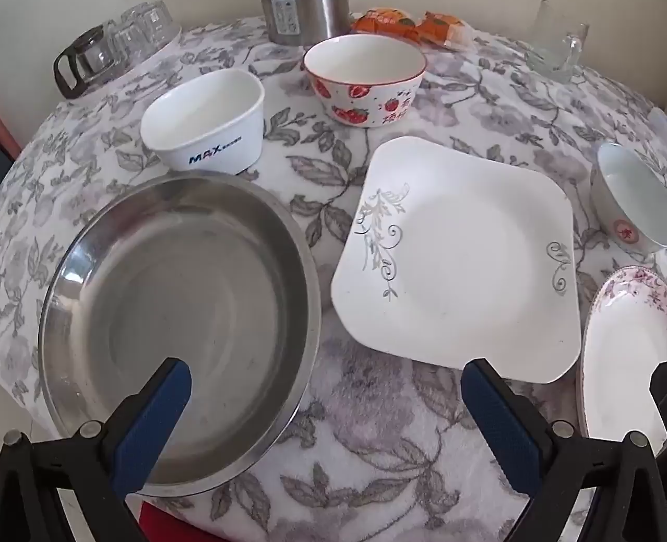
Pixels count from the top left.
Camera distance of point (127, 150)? 0.300 m
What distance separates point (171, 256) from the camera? 0.234 m
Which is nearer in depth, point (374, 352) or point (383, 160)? Point (374, 352)
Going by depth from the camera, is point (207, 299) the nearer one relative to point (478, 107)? Yes
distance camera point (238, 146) 0.233 m
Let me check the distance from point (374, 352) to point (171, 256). 0.172 m
